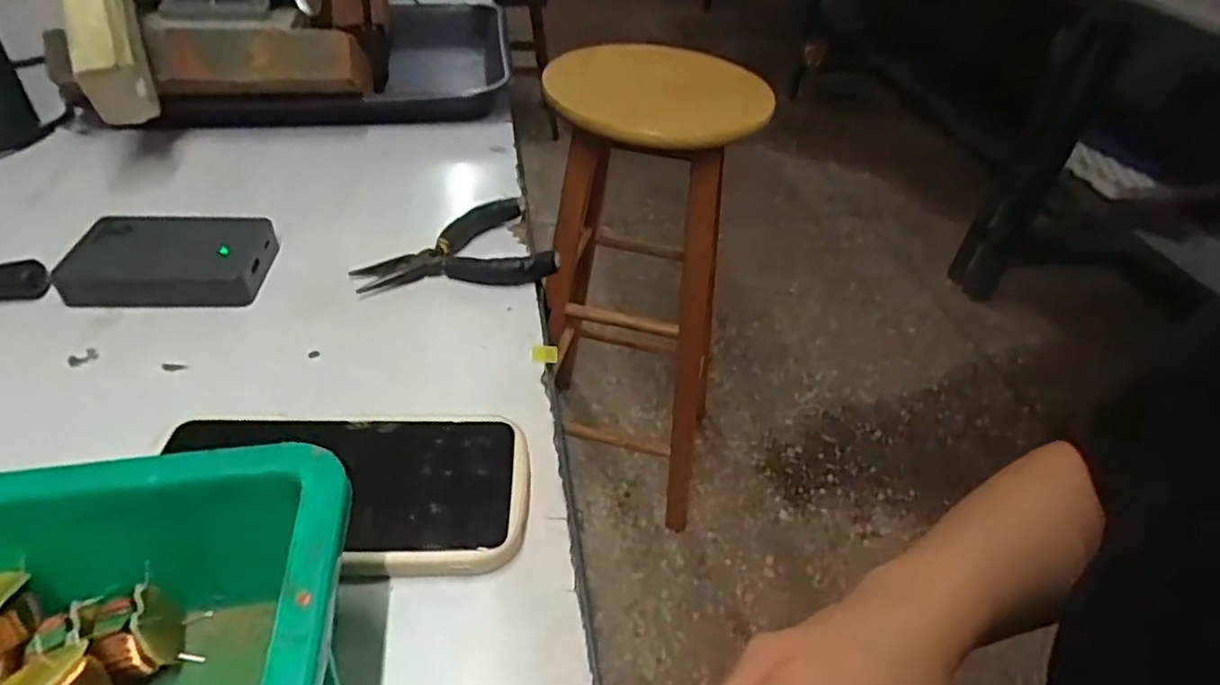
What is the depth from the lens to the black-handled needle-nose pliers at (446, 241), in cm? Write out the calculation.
Opposite edges: (356, 293), (556, 253)
True span across the view ~ 13.7 cm
Span in pixels = sqrt((556 - 356)**2 + (293 - 253)**2) = 204 px
Focal length ~ 670 px
Depth = focal length * true span / span in pixels = 670 * 13.7 / 204 = 45.0 cm
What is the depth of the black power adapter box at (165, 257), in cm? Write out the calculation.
Opposite edges: (58, 263), (274, 261)
True span across the view ~ 13.3 cm
Span in pixels = sqrt((274 - 58)**2 + (263 - 261)**2) = 216 px
Depth = focal length * true span / span in pixels = 670 * 13.3 / 216 = 41.3 cm
